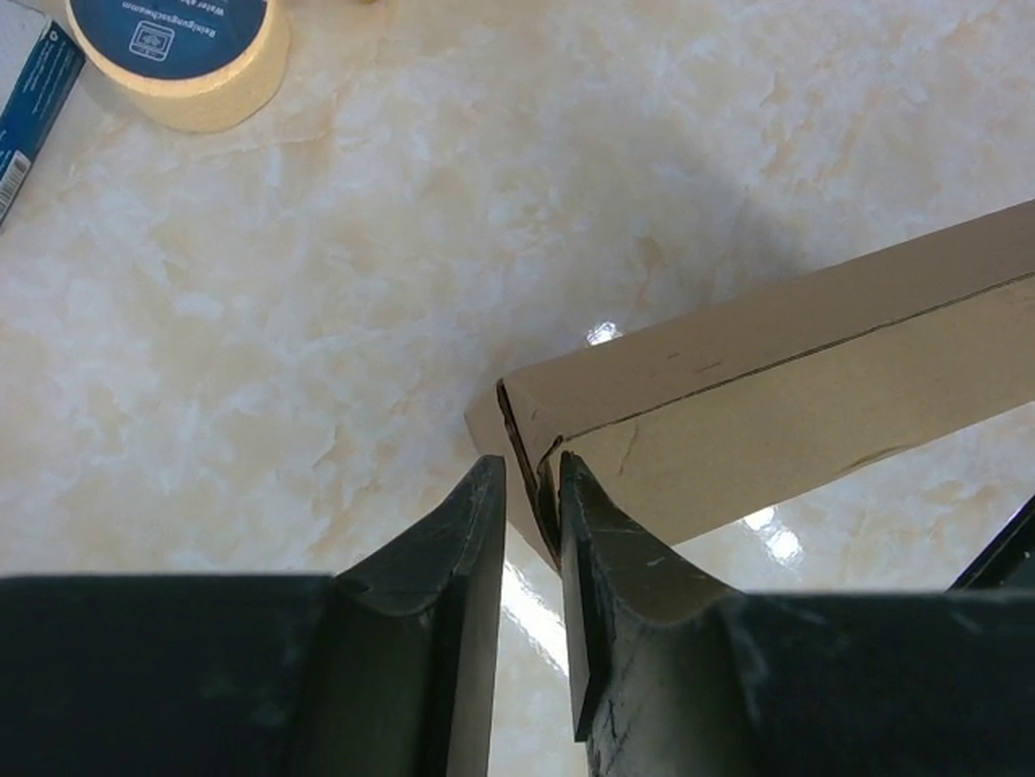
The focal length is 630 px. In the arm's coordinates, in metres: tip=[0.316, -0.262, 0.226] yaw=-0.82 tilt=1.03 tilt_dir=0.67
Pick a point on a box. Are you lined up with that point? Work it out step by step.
Box: at (723, 411)
Going straight down, the gripper lands at: (484, 481)
Error right in the image ~ 0.057 m
Error up in the image ~ 0.017 m
Image right, in the arm's axes = (cos(yaw), sin(yaw)) = (cos(-0.82), sin(-0.82)) = (0.682, -0.731)
Image up, in the arm's axes = (-sin(yaw), cos(yaw)) = (0.731, 0.682)
Move = error right * image right + error up * image up = 0.057 * (0.682, -0.731) + 0.017 * (0.731, 0.682) = (0.051, -0.030) m
Target = tip + move = (0.316, -0.262) + (0.051, -0.030) = (0.367, -0.292) m
Length of the move = sqrt(0.051**2 + (-0.030)**2) = 0.059 m
Lined up (within 0.02 m)? 0.059 >= 0.02, so no
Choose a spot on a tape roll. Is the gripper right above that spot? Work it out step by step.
Tape roll: at (199, 63)
Going straight down, the gripper lands at: (484, 481)
Error right in the image ~ -0.150 m
Error up in the image ~ 0.208 m
Image right, in the arm's axes = (cos(yaw), sin(yaw)) = (cos(-0.82), sin(-0.82)) = (0.682, -0.731)
Image up, in the arm's axes = (-sin(yaw), cos(yaw)) = (0.731, 0.682)
Move = error right * image right + error up * image up = -0.150 * (0.682, -0.731) + 0.208 * (0.731, 0.682) = (0.050, 0.252) m
Target = tip + move = (0.316, -0.262) + (0.050, 0.252) = (0.366, -0.010) m
Length of the move = sqrt(0.050**2 + 0.252**2) = 0.257 m
Lined up (within 0.02 m)? 0.257 >= 0.02, so no
